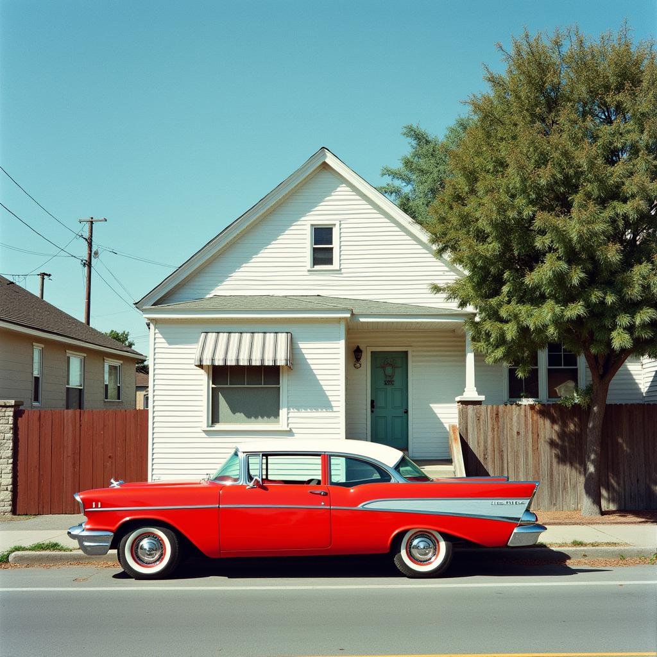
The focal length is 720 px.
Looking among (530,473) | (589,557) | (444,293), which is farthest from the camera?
(444,293)

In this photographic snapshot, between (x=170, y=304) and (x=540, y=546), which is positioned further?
(x=170, y=304)

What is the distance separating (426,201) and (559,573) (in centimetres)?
2818

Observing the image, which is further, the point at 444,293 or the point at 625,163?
the point at 444,293

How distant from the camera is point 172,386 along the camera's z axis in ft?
46.9

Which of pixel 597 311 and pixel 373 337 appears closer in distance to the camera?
pixel 597 311

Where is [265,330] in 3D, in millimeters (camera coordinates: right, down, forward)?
(-1229, 44, 14195)

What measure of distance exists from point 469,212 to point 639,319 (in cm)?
317

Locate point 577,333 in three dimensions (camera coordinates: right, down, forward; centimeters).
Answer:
(394, 9, 1146)

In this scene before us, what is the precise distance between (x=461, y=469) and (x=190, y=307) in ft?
19.4

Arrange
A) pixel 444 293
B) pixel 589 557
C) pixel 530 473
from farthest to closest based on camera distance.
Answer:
pixel 444 293 > pixel 530 473 > pixel 589 557

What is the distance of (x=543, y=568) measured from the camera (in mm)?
9156

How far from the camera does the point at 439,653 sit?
557 cm

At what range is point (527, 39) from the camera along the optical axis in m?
11.8

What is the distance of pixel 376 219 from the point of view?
1634cm

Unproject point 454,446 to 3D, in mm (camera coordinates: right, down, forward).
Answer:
(2305, 2164, 13211)

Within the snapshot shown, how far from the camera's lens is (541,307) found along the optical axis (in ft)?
36.2

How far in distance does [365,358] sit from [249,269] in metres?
3.29

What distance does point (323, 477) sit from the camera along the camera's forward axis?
8.46 meters

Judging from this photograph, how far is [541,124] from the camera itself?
11.8 m

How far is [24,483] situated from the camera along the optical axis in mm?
13383

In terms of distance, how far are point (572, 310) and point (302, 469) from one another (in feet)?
15.7

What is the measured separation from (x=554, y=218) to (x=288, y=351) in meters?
5.58
